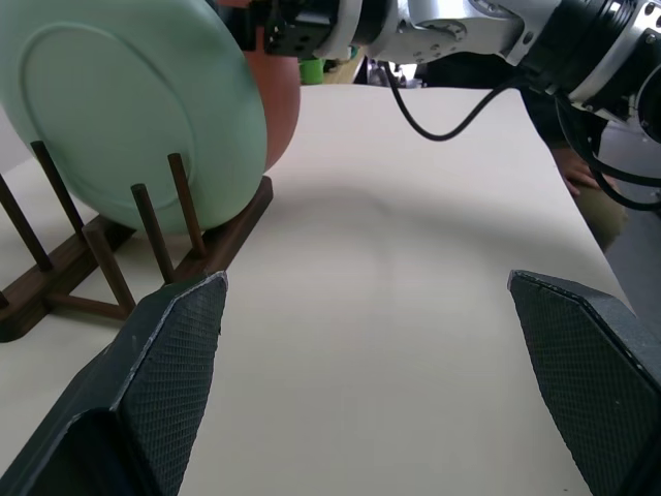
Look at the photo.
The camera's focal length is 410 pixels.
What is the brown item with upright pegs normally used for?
It is normally used for holding plates or similar dishes upright.
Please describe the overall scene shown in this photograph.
A pale tabletop is seen between two dark gripper fingers, with a brown wooden rack on the left holding a light green dish and a reddish-orange one. Part of another robotic arm, in black and silver with a black cable, extends across the top. A person is partly visible beyond the table on the right.
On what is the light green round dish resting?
On the dark brown wooden rack.
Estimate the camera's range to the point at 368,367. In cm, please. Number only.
23.3
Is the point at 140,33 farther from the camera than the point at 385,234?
nope
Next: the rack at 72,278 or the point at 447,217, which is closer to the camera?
rack at 72,278
